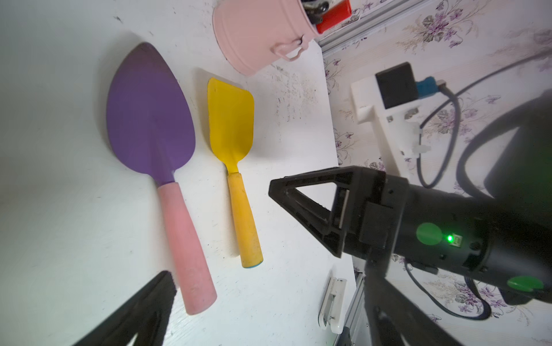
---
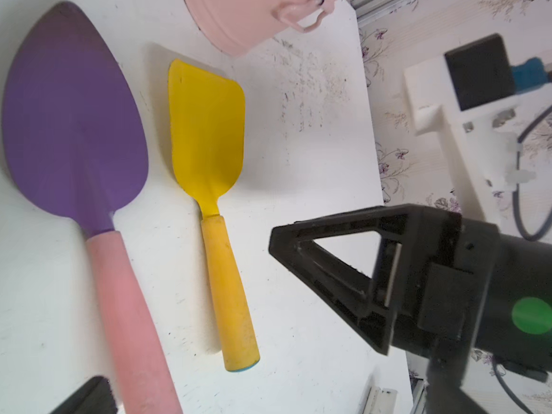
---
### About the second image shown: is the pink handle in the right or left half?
Left

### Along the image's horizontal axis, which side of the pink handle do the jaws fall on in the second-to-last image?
Right

